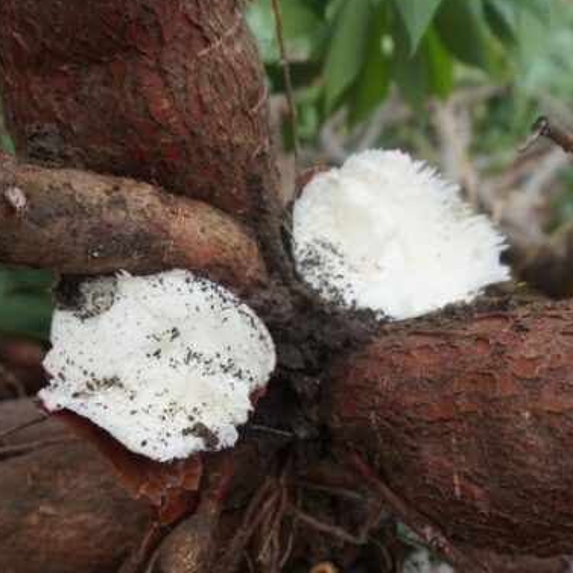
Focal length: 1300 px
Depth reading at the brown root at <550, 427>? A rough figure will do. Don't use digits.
four hundred thirty-one millimetres

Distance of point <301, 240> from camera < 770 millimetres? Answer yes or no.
yes

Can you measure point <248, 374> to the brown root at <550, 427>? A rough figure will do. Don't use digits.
one hundred ten millimetres

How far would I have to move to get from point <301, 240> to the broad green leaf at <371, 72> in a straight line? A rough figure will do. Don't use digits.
one hundred eighty-four millimetres

